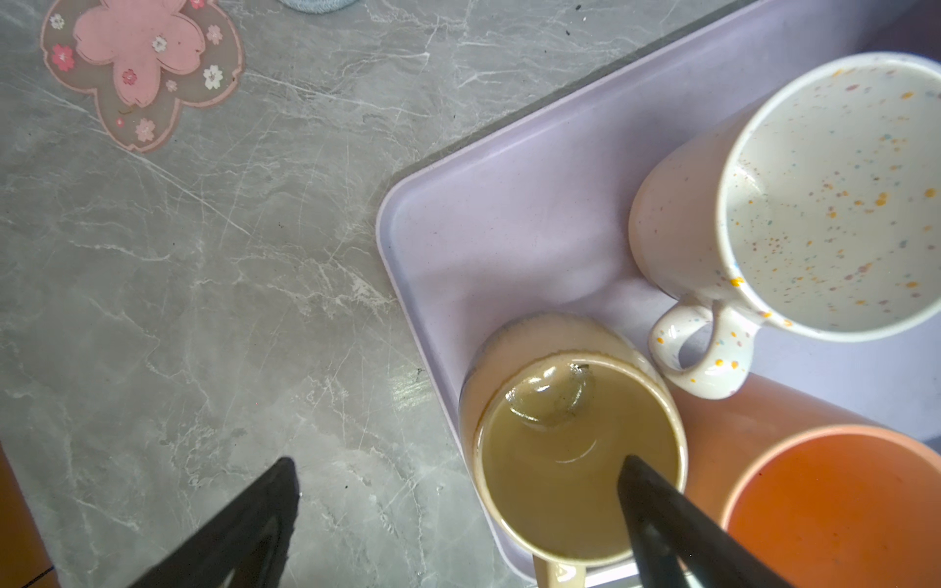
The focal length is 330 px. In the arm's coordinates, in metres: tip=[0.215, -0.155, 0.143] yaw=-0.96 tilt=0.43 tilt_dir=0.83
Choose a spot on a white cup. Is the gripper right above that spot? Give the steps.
White cup: pixel (785, 217)
Where the gripper would land: (467, 406)
Error right in the picture: about 0.172 m
Error up in the picture: about 0.083 m
Picture right, in the arm's axes = (cos(yaw), sin(yaw)) = (cos(-0.96), sin(-0.96)) = (0.574, -0.819)
Picture up, in the arm's axes = (-sin(yaw), cos(yaw)) = (0.819, 0.574)
Move = error right * picture right + error up * picture up = 0.172 * (0.574, -0.819) + 0.083 * (0.819, 0.574) = (0.167, -0.093) m
Target = tip + move = (0.215, -0.155) + (0.167, -0.093) = (0.382, -0.248) m
Distance to move = sqrt(0.167^2 + (-0.093)^2) = 0.191 m
Lined up (within 0.02 m)? 0.191 >= 0.02, so no
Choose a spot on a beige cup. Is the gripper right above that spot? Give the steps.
Beige cup: pixel (566, 403)
Where the gripper would land: (467, 406)
Error right in the picture: about 0.060 m
Error up in the picture: about -0.025 m
Picture right, in the arm's axes = (cos(yaw), sin(yaw)) = (cos(-0.96), sin(-0.96)) = (0.574, -0.819)
Picture up, in the arm's axes = (-sin(yaw), cos(yaw)) = (0.819, 0.574)
Move = error right * picture right + error up * picture up = 0.060 * (0.574, -0.819) + (-0.025) * (0.819, 0.574) = (0.014, -0.063) m
Target = tip + move = (0.215, -0.155) + (0.014, -0.063) = (0.229, -0.218) m
Distance to move = sqrt(0.014^2 + (-0.063)^2) = 0.065 m
Lined up (within 0.02 m)? 0.065 >= 0.02, so no
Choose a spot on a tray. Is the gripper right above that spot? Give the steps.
Tray: pixel (501, 237)
Where the gripper would land: (467, 406)
Error right in the picture: about 0.017 m
Error up in the picture: about 0.076 m
Picture right, in the arm's axes = (cos(yaw), sin(yaw)) = (cos(-0.96), sin(-0.96)) = (0.574, -0.819)
Picture up, in the arm's axes = (-sin(yaw), cos(yaw)) = (0.819, 0.574)
Move = error right * picture right + error up * picture up = 0.017 * (0.574, -0.819) + 0.076 * (0.819, 0.574) = (0.072, 0.030) m
Target = tip + move = (0.215, -0.155) + (0.072, 0.030) = (0.287, -0.125) m
Distance to move = sqrt(0.072^2 + 0.030^2) = 0.078 m
Lined up (within 0.02 m)? 0.078 >= 0.02, so no
